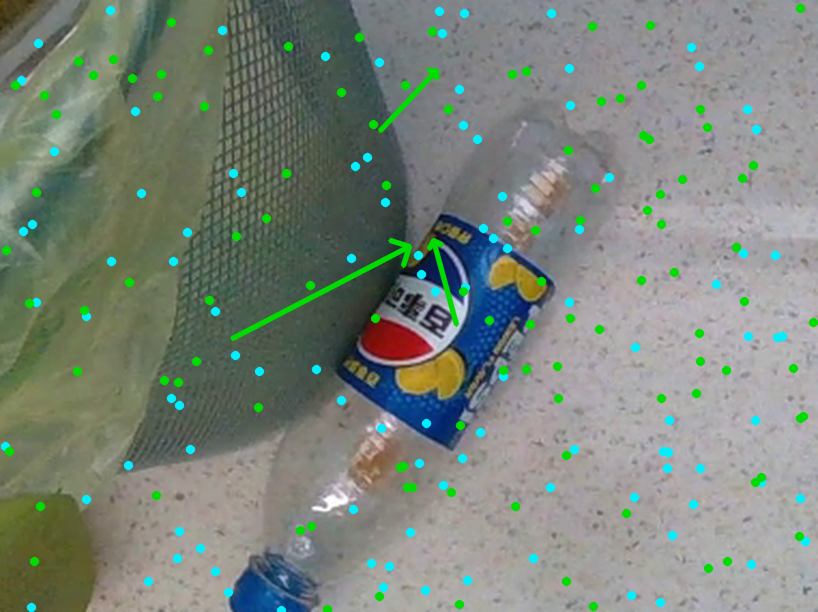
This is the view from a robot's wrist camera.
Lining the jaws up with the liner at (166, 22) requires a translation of 1.8 inches left and 1.8 inches up.
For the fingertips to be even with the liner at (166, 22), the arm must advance 1.7 inches.
